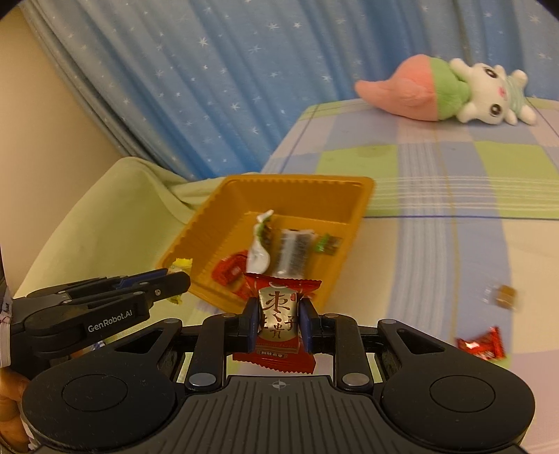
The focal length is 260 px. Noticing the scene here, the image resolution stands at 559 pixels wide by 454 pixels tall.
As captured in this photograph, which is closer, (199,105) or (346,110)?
(346,110)

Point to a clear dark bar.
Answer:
(293, 250)

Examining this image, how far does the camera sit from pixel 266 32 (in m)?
0.590

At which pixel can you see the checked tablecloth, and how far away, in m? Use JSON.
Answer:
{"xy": [437, 168], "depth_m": 0.347}

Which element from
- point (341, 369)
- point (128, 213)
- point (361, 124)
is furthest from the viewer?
point (128, 213)

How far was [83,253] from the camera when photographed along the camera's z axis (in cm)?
84.7

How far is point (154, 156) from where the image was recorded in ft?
3.835

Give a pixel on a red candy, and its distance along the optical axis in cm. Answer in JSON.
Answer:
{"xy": [482, 346], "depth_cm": 16.7}

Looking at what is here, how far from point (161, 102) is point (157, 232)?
597 mm

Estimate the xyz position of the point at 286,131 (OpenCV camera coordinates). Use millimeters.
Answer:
(25, -336, 880)

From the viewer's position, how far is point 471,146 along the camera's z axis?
34.2 centimetres

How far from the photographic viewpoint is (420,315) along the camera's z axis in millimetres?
231

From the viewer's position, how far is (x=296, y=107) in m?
0.783

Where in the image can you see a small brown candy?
(505,297)

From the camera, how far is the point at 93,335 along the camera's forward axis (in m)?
0.115

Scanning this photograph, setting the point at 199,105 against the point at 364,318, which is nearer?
the point at 364,318

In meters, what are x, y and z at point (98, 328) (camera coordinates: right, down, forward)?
(-0.107, 0.058, 0.118)

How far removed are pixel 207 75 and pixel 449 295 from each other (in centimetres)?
87.9

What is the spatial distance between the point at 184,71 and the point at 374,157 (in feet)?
2.647

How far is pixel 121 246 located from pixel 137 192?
10.04 inches

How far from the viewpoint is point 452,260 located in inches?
9.90
